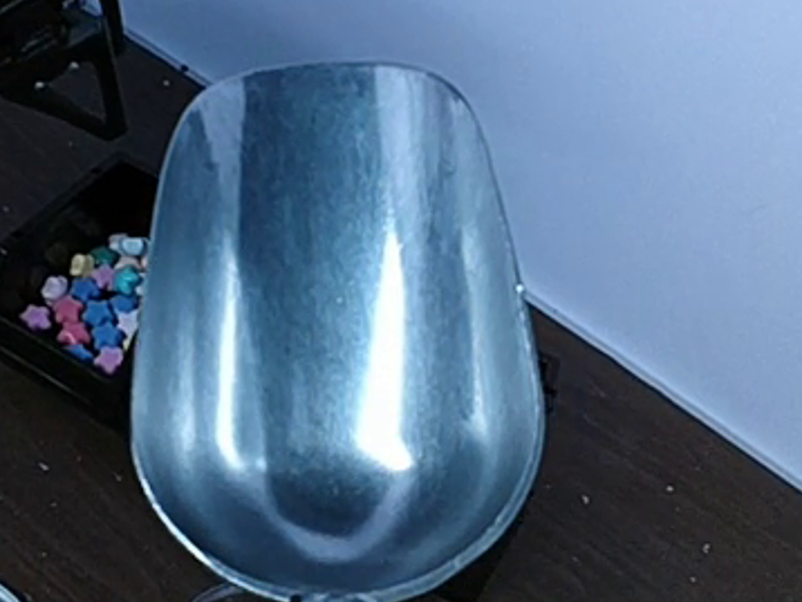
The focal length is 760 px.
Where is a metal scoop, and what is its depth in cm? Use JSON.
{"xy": [341, 392], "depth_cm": 11.9}
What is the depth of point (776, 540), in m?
0.524
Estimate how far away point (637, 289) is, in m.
0.634
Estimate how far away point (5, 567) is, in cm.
37.7
